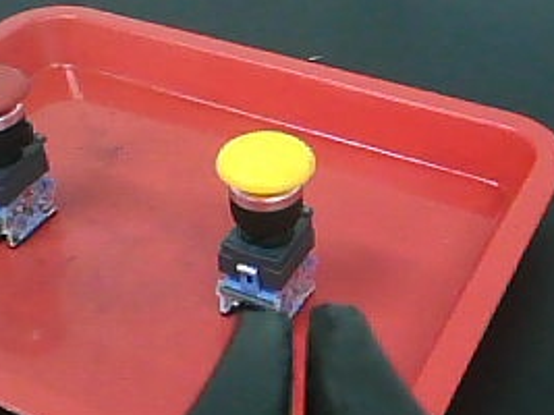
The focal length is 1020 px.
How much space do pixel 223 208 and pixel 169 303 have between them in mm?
71

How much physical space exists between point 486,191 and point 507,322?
0.298 feet

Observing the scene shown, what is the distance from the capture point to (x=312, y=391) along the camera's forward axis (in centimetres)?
10.7

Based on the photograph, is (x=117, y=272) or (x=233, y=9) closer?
(x=117, y=272)

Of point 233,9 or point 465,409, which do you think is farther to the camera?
point 233,9

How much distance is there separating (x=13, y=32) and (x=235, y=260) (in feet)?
0.824

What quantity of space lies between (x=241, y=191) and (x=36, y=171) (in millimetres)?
124

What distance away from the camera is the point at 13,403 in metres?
0.370

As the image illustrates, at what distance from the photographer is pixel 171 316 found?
0.442 m

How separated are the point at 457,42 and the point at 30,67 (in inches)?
10.33

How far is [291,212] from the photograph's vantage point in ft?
1.328

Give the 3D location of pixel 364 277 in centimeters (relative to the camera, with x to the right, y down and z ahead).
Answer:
(3.9, 3.1, 46.1)

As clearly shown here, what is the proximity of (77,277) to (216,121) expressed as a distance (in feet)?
0.461

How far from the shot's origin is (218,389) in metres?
0.098

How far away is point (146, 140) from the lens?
0.552 metres

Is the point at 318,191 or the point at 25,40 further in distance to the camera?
the point at 25,40

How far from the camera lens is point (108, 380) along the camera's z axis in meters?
0.415

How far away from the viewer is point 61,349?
0.428 metres

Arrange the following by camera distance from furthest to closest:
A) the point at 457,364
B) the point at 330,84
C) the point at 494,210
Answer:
the point at 330,84 > the point at 494,210 > the point at 457,364

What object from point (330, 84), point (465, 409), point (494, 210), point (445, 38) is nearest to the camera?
point (465, 409)

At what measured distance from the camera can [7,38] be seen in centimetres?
58.8

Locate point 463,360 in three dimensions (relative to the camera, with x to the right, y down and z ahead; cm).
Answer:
(6.8, 5.6, 38.0)

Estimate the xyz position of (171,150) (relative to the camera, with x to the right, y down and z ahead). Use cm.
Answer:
(-5.6, -3.0, 54.3)
